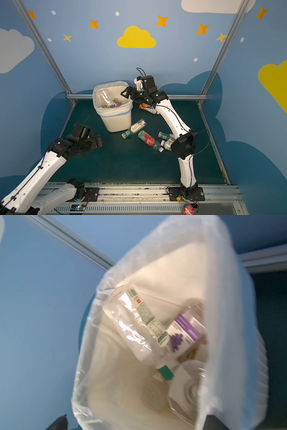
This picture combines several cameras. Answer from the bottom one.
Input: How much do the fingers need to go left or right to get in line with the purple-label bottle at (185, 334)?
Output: 95 mm to the right
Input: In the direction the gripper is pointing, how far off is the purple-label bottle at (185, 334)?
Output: 190 mm
